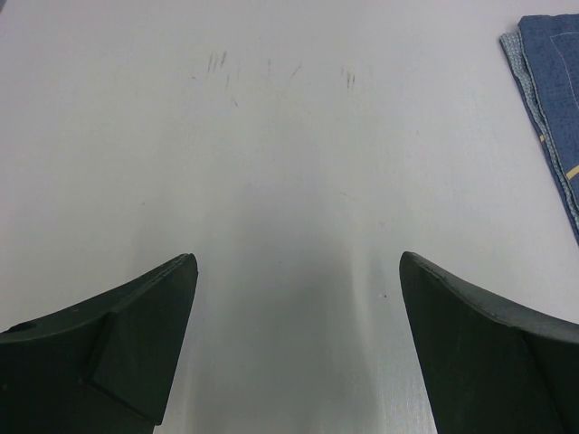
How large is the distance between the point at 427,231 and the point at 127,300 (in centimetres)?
15.8

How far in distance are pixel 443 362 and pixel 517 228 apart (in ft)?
0.427

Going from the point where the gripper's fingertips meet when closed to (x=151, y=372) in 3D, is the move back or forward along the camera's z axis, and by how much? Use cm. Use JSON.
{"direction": "back", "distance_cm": 4.3}

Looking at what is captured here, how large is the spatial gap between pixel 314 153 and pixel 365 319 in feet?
0.333

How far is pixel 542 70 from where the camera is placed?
0.240 meters

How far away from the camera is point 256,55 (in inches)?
9.76

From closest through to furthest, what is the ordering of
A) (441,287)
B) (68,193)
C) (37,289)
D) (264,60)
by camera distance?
(441,287)
(37,289)
(68,193)
(264,60)

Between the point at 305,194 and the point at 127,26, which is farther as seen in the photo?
the point at 127,26

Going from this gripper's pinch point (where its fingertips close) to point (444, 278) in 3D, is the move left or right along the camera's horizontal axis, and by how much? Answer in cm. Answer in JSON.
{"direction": "right", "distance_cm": 4.7}

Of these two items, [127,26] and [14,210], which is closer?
[14,210]

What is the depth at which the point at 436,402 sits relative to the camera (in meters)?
0.111

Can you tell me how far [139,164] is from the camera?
21.1 cm

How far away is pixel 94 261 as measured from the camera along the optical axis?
0.187 meters

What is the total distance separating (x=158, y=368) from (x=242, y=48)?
0.717 ft

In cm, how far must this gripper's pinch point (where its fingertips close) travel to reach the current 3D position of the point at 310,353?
5.2

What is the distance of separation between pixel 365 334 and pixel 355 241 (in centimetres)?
4.9

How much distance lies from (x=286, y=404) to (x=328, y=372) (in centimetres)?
2.5

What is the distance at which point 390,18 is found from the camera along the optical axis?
0.872ft

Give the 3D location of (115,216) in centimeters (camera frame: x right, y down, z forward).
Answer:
(-10.0, -0.1, 19.7)

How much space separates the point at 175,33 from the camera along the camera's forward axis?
0.837 ft

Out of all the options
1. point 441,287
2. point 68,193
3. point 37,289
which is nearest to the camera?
point 441,287

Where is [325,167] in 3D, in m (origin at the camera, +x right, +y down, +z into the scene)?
(0.019, -0.030, 0.212)

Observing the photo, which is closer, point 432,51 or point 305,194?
point 305,194

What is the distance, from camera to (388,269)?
0.188 metres

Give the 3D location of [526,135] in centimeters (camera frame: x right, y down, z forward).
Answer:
(14.9, -5.3, 22.5)

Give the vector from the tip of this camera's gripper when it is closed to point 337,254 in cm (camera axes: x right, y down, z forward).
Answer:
(2.3, 0.1, 4.2)

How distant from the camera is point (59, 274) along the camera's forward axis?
0.602ft
